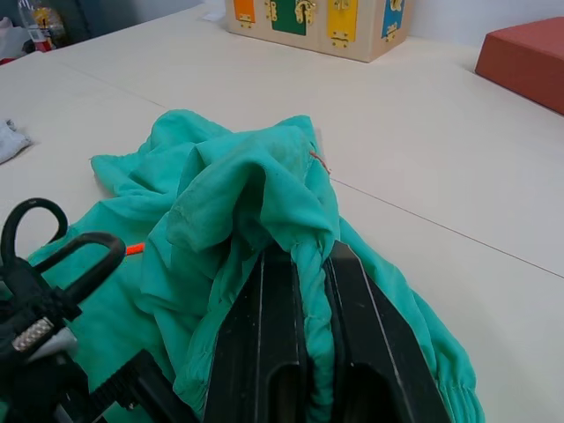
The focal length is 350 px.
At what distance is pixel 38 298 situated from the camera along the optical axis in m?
0.086

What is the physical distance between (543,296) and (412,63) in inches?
14.70

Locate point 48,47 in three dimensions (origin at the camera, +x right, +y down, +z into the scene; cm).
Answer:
(-70.1, -48.3, 102.9)

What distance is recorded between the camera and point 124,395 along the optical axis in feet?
0.385

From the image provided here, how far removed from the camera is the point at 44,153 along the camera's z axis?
363 millimetres

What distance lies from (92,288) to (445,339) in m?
0.154

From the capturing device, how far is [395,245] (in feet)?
0.793

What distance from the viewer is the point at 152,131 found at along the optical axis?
0.300m

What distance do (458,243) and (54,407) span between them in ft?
0.777

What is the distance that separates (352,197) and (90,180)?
9.45 inches

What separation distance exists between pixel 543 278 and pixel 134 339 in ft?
0.786

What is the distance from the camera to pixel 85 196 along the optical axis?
305 millimetres

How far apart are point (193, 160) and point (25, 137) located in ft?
1.245

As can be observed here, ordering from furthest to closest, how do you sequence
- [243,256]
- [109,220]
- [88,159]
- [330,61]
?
[330,61]
[88,159]
[109,220]
[243,256]

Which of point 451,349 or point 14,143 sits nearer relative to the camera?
point 451,349

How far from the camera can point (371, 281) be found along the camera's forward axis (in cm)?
6.7

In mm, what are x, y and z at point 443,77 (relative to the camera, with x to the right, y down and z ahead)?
(205, -165, 435)

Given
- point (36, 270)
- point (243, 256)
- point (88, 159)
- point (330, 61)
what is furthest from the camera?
point (330, 61)

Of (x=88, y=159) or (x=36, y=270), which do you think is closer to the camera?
(x=36, y=270)

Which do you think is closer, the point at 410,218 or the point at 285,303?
the point at 285,303

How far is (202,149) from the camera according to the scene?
9.5 centimetres

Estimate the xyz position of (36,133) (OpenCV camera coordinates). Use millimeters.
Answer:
(-283, -86, 397)

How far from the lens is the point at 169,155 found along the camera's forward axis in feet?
0.852
